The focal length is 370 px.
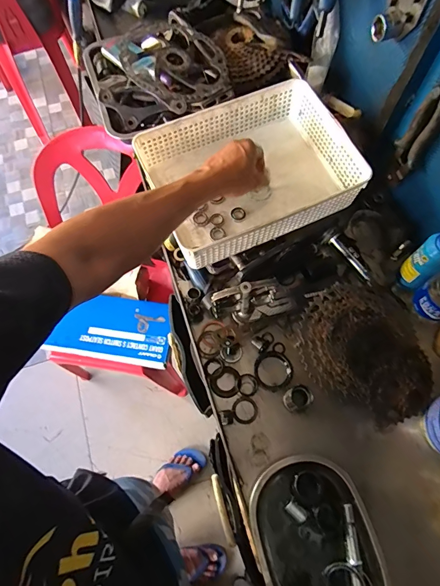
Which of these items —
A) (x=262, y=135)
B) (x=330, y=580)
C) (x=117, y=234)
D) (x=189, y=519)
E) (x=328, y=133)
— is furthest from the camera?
(x=189, y=519)

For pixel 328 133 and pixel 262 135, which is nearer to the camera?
pixel 328 133

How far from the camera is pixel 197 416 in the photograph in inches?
52.26

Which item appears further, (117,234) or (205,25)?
(205,25)

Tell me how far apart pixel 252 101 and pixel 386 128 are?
0.230 meters

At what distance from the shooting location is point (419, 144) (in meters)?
0.545

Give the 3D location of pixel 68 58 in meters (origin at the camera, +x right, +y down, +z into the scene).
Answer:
(-0.829, -1.287, 2.005)

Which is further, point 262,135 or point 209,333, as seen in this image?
point 262,135

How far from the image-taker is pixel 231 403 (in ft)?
1.856

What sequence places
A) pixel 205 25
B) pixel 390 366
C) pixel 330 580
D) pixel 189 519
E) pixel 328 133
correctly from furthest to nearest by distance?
pixel 189 519, pixel 205 25, pixel 328 133, pixel 390 366, pixel 330 580

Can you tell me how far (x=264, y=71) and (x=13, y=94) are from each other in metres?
1.789

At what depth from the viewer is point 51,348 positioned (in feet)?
3.191

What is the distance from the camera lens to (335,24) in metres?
0.654

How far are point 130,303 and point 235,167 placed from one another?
59.7 centimetres

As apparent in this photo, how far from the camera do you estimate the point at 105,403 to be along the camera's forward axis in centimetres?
138.0

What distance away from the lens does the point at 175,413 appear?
1351 millimetres

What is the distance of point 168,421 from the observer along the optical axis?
4.422 feet

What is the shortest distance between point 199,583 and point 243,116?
128.7 centimetres

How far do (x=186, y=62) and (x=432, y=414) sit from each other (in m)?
0.721

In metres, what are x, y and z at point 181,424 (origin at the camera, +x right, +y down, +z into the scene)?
(-0.141, 0.480, 1.335)

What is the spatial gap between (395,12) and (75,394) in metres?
1.405

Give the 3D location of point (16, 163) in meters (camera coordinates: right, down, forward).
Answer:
(-1.026, -0.654, 1.843)

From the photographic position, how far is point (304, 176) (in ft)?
2.211
